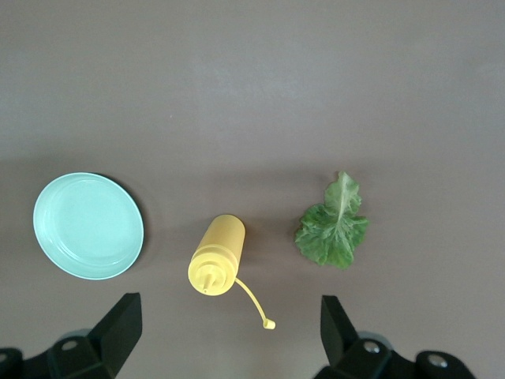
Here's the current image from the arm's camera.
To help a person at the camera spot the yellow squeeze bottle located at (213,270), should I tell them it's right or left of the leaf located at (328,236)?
Left
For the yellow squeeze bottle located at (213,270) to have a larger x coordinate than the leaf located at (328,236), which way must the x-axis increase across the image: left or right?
Left
